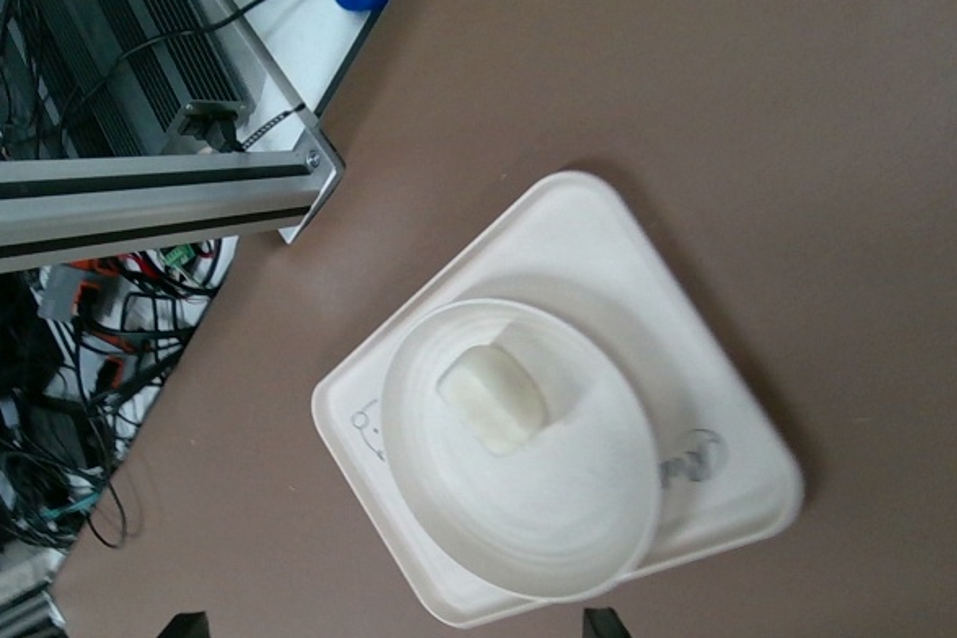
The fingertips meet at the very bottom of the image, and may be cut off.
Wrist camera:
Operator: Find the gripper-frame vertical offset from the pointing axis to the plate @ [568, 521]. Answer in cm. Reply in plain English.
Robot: For the arm to point straight at the plate @ [568, 521], its up/down shift in gripper coordinates is 5.0 cm down.
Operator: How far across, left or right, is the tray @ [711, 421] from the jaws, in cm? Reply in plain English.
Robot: The side offset from the fingertips to the tray @ [711, 421] works out to 15.5 cm to the right.
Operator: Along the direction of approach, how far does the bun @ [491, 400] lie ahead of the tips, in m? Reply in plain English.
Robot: The forward offset of the bun @ [491, 400] from the gripper's fingertips along the gripper's pointing direction is 0.228 m.
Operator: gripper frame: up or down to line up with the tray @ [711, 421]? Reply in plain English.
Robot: In the gripper's own frame, pointing straight at the tray @ [711, 421] requires the gripper to move up.
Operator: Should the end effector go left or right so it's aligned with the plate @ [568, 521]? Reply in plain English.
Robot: From the hand's current position, the plate @ [568, 521] is to the right.
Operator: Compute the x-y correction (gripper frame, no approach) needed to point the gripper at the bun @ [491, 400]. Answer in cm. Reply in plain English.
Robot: The sideways and vertical offset from the gripper's axis to the bun @ [491, 400] is 4.5 cm to the right and 2.8 cm up.
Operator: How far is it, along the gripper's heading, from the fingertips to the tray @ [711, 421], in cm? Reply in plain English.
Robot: Along the gripper's pointing direction, the tray @ [711, 421] lies ahead of the fingertips by 16.8 cm.
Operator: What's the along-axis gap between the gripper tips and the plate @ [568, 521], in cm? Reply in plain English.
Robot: The approach-axis offset between the TCP and the plate @ [568, 521] is 23.2 cm.
